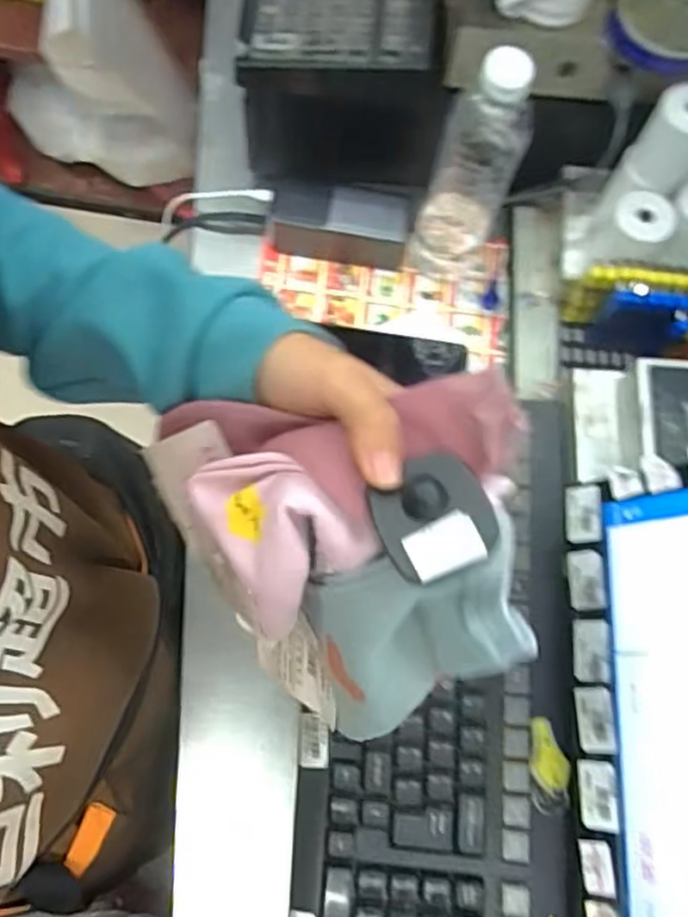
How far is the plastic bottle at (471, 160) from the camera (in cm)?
55.9
